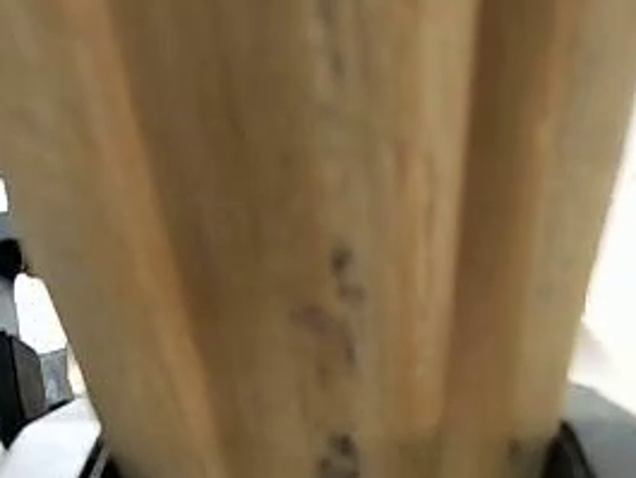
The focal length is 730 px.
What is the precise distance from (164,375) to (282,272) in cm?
1.4

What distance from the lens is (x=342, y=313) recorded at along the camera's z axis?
5.5cm

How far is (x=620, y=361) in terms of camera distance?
0.927 feet

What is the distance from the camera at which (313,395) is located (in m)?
0.059

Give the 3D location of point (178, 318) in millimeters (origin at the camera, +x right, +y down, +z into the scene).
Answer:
(-11, 6, 56)

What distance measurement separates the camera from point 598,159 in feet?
0.174

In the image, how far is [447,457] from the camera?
0.064m

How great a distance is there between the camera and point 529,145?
0.167 ft

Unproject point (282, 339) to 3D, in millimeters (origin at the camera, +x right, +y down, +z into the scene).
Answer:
(-3, 8, 57)

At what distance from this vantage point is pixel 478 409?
0.201ft

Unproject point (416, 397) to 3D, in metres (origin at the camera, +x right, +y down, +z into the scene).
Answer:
(0.008, 0.013, 0.059)

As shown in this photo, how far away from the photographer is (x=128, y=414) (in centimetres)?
6.2

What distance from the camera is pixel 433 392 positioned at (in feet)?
0.196
